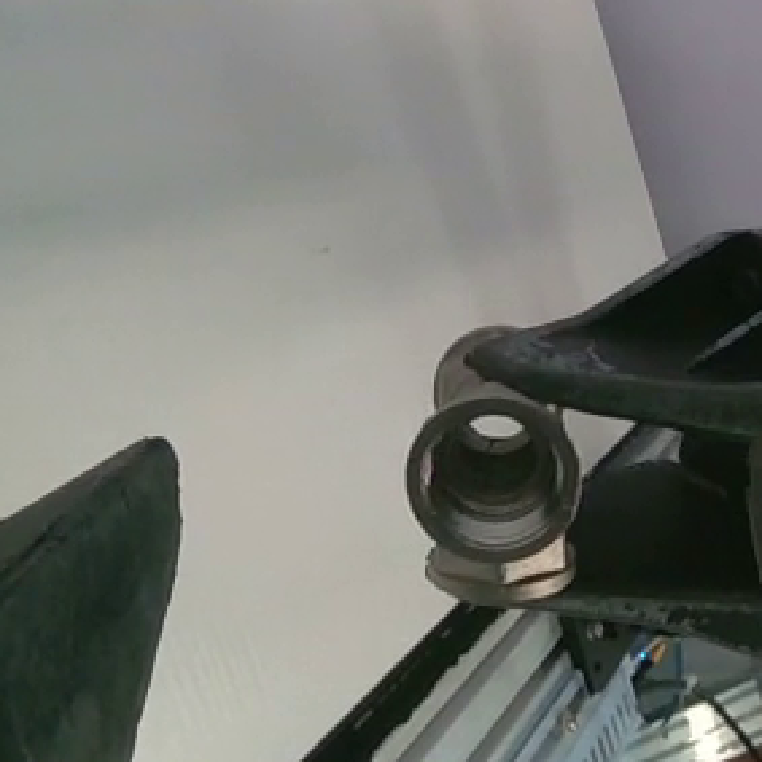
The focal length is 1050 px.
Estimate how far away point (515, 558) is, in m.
0.161
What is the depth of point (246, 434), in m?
0.394
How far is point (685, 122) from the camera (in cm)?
88.4
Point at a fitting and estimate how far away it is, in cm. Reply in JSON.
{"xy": [496, 469], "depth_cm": 16.2}
